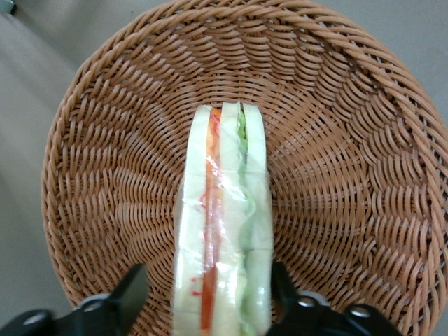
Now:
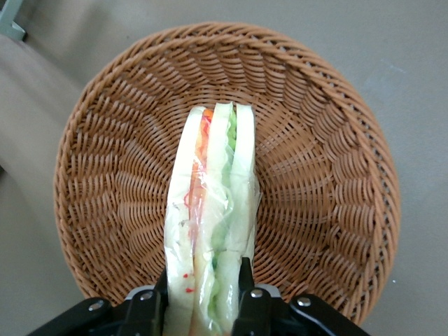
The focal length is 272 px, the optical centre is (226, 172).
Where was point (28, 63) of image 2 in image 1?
[16, 40]
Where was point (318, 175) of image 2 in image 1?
[352, 179]
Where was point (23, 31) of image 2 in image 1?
[11, 3]
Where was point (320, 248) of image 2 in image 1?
[351, 264]
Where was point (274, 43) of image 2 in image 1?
[313, 18]
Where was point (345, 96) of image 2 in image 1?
[399, 84]
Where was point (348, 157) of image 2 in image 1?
[394, 160]
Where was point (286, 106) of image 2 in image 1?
[317, 97]
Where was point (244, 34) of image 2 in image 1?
[276, 6]
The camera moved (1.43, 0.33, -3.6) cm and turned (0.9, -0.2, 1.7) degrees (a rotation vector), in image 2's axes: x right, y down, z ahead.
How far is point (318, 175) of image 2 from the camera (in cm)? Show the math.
Same point in image 1: (352, 179)
Lens distortion: small
With the camera's turn undone = (352, 179) rotated by (-0.9, 0.2, -1.7) degrees = (353, 180)
Disparity in x = 353 - 318 = 35 px
Pixels from centre = 353 - 226 = 127 px
Depth = (focal length · move right - pixels from centre · move ahead) / disparity = (272 · 1.43 - 127 · (-3.6)) / 35 = (388.96 - (-457.2)) / 35 = 846.16 / 35 = 24.2 cm
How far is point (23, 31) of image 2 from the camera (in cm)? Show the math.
Same point in image 1: (11, 3)
Lens distortion: small
With the camera's turn undone = (11, 3) rotated by (-0.9, 0.2, -1.7) degrees = (10, 16)
Disparity in y = 16 - 31 = -15 px
Pixels from centre = 16 - 172 = -156 px
Depth = (focal length · move down - pixels from centre · move ahead) / disparity = (272 · 0.33 - (-156) · (-3.6)) / (-15) = (89.76 - 561.6) / (-15) = -471.84 / (-15) = 31.5 cm
